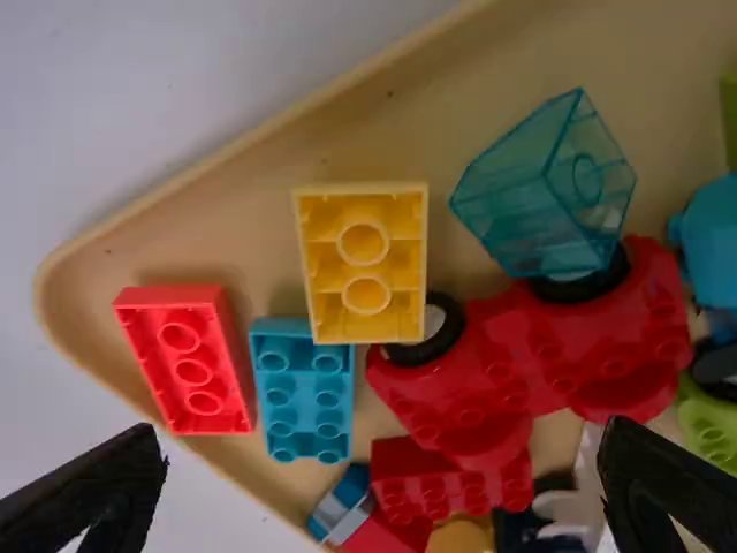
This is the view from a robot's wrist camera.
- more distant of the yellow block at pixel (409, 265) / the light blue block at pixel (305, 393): the light blue block
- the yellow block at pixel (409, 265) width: 3.2 centimetres
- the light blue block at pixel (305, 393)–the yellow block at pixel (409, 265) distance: 6.0 centimetres
